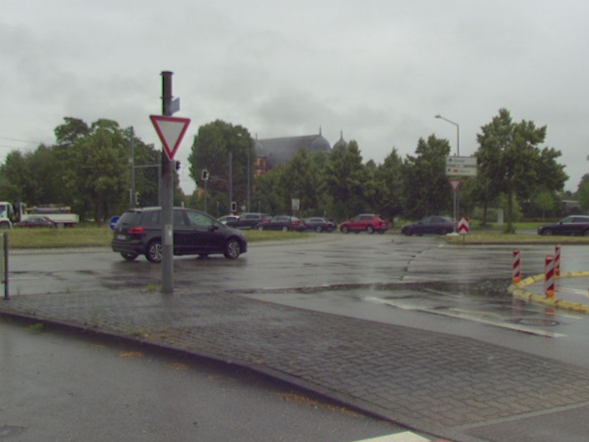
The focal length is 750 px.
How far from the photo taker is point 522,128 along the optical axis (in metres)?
62.0

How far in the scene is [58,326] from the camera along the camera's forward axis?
359 inches

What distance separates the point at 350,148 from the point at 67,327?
71.5m

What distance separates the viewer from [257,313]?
388 inches

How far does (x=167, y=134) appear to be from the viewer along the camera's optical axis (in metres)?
12.6

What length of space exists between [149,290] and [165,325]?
13.8ft

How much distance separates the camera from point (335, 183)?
76106 millimetres

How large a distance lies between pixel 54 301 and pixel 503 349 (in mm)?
8984

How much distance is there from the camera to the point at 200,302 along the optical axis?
11.5 metres

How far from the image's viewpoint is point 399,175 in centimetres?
7016

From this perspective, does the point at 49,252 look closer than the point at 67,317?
No

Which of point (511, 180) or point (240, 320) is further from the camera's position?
point (511, 180)

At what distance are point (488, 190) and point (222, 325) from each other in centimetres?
5860

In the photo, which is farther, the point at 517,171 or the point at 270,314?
the point at 517,171

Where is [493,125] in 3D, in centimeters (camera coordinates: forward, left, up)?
(6352, -1687, 791)

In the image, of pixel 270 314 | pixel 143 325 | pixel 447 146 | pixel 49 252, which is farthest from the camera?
pixel 447 146

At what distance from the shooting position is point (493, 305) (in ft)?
50.9

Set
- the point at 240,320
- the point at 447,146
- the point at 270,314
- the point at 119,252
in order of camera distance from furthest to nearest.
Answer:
the point at 447,146
the point at 119,252
the point at 270,314
the point at 240,320

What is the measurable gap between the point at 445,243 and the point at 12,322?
35.1 m

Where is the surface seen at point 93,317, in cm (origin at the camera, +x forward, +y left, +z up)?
(969, 259, -120)

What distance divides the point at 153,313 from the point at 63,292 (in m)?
3.25

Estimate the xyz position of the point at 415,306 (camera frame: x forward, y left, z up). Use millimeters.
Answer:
(11804, -1905, -1305)

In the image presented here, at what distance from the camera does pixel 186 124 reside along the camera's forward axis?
1281 centimetres
